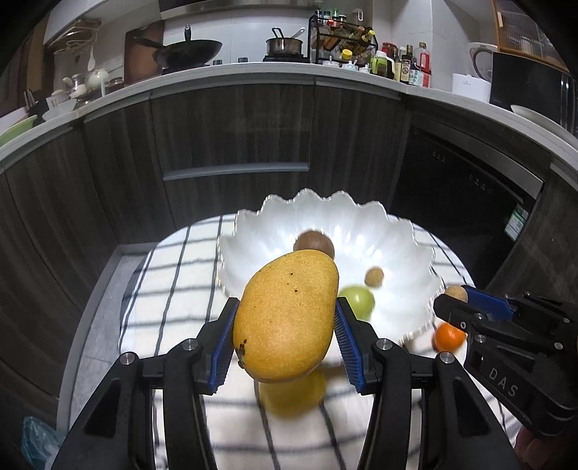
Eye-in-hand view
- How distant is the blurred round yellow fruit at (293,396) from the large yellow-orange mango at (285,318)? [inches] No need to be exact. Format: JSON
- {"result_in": 4}
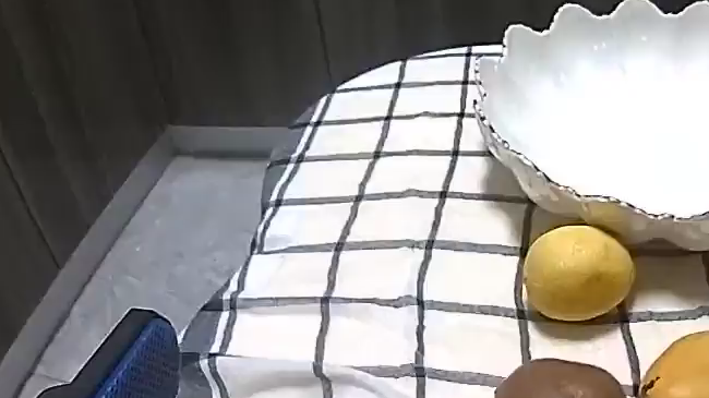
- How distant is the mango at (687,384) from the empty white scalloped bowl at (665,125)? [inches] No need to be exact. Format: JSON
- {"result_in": 11}
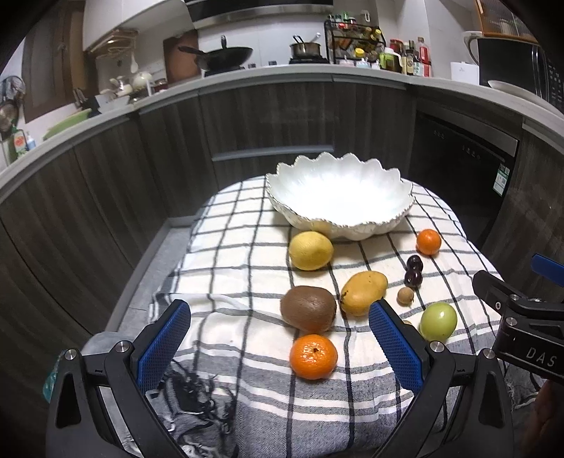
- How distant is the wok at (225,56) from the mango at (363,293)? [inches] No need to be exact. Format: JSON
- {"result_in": 46}
